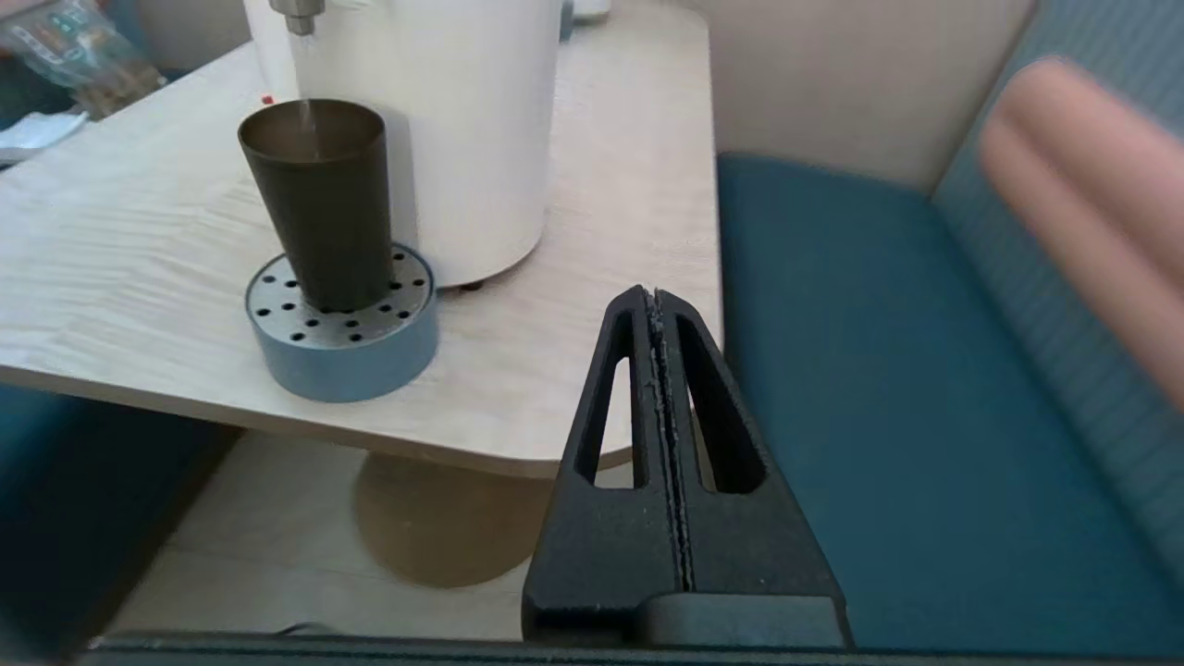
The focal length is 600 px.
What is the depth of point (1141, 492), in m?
0.783
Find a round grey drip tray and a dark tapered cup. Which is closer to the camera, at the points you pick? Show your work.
Round grey drip tray: pixel (341, 338), depth: about 37.0 cm
Dark tapered cup: pixel (320, 203), depth: about 32.9 cm
Comparison: 32.9 < 37.0
Answer: dark tapered cup
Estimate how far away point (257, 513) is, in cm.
107.2
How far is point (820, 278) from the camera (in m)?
1.089
